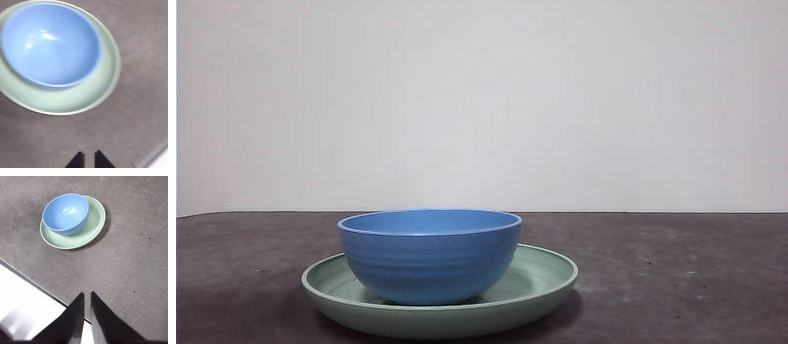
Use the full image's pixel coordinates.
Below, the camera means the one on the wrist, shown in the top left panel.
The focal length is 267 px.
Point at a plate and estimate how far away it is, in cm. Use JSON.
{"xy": [73, 99], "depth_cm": 39.9}
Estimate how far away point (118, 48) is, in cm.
46.4
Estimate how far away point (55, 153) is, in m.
0.36
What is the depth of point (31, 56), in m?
0.41
